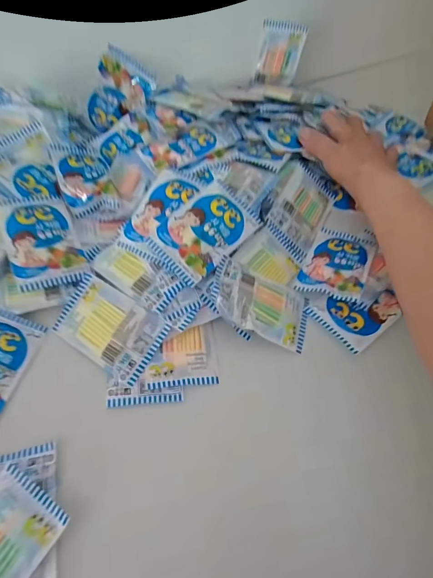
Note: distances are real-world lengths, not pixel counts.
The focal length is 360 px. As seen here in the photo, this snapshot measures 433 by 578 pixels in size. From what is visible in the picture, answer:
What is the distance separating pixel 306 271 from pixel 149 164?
0.204 metres

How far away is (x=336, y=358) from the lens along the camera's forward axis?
326 mm

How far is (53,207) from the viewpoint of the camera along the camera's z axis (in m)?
0.370

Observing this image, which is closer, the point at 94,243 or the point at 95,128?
the point at 94,243

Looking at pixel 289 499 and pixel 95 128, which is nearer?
pixel 289 499

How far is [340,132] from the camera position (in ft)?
1.456

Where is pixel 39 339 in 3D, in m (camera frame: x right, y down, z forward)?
(-0.166, 0.047, 0.335)

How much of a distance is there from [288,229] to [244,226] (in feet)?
0.206

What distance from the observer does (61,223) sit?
1.196 ft

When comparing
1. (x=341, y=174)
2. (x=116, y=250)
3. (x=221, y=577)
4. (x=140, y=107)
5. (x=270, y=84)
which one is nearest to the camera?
(x=221, y=577)

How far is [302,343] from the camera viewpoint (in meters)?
0.339

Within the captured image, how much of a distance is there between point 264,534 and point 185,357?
0.513 feet

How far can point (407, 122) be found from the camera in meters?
0.520

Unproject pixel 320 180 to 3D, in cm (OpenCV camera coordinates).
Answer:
(13.0, -13.6, 44.6)

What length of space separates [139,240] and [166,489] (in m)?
0.222

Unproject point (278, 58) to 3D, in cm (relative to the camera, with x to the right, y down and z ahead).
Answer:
(8.9, -33.2, 51.4)

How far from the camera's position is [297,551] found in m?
0.280

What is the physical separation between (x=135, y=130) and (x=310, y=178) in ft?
0.724

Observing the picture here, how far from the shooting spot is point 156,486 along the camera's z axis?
298mm

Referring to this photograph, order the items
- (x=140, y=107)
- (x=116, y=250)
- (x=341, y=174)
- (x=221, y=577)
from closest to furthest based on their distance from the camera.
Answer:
(x=221, y=577)
(x=116, y=250)
(x=341, y=174)
(x=140, y=107)

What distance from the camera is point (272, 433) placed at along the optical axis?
1.042 feet

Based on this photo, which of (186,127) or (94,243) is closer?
(94,243)

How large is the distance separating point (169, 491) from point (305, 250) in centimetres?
27.3
